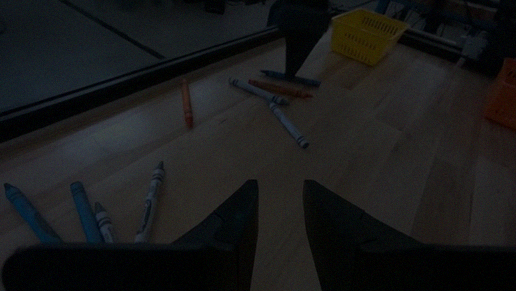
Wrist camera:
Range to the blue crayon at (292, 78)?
38.7 centimeters
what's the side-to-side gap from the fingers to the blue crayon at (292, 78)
3.7 centimeters right
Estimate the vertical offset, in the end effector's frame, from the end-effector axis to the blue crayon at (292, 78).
1.9 centimeters up
